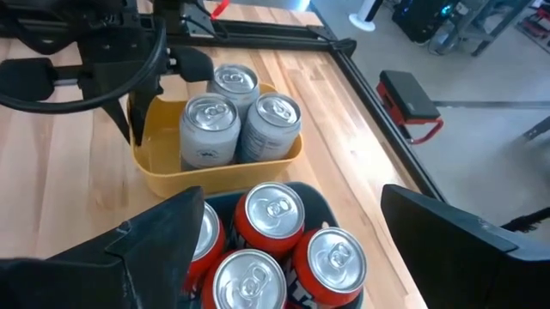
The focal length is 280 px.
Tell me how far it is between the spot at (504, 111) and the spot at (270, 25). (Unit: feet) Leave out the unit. 9.9
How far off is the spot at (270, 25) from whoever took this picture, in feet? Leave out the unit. 2.1
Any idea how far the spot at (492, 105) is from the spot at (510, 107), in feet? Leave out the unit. 0.9
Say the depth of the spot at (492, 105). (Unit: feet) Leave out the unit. 8.7
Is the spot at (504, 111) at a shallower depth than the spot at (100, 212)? no
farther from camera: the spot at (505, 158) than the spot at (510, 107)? no
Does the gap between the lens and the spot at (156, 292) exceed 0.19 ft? yes
